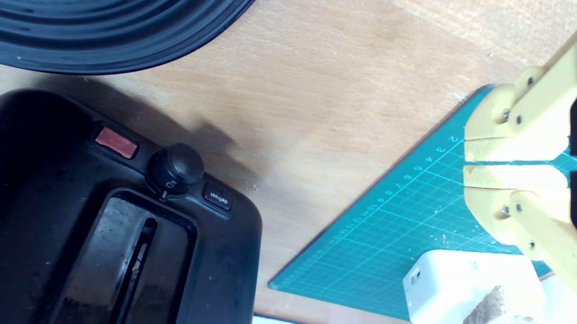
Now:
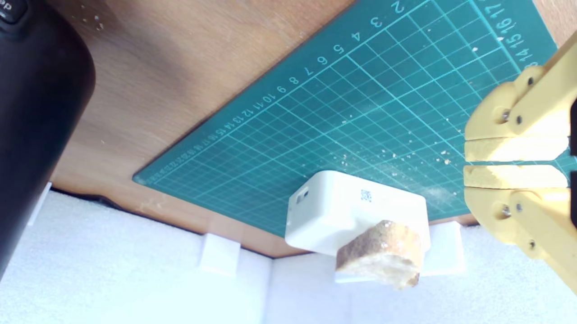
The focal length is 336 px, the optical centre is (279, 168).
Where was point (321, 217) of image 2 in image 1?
[439, 293]
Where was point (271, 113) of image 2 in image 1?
[375, 216]
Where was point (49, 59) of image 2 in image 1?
[246, 222]
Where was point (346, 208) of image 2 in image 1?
[460, 280]
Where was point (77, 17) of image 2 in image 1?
[242, 188]
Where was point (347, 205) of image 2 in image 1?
[459, 278]
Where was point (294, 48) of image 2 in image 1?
[385, 174]
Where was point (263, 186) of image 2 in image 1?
[376, 273]
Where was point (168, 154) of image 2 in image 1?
[297, 260]
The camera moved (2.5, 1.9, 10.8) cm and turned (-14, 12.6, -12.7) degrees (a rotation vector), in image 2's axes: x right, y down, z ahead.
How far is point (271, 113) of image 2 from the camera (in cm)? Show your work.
In image 1: (375, 216)
Lens distortion: small
With the camera's turn undone = (375, 216) rotated by (14, -12.6, 12.7) degrees = (295, 145)
Shift in y = 145 - 113 = 32 px
Pixels from centre = 145 - 168 = -23 px
Depth = (focal length × move down - pixels from centre × move ahead) / shift = (336 × 1.9 - (-23) × 10.8) / 32 = (638.4 - (-248.4)) / 32 = 886.8 / 32 = 27.7 cm
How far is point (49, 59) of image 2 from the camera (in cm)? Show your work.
In image 1: (246, 222)
Lens distortion: small
With the camera's turn undone = (246, 222) rotated by (14, -12.6, 12.7) degrees = (167, 123)
Shift in x = 167 - 49 = 118 px
Pixels from centre = 167 - 279 = -112 px
Depth = (focal length × move right - pixels from centre × move ahead) / shift = (336 × 2.5 - (-112) × 10.8) / 118 = (840 - (-1209.6)) / 118 = 2049.6 / 118 = 17.4 cm
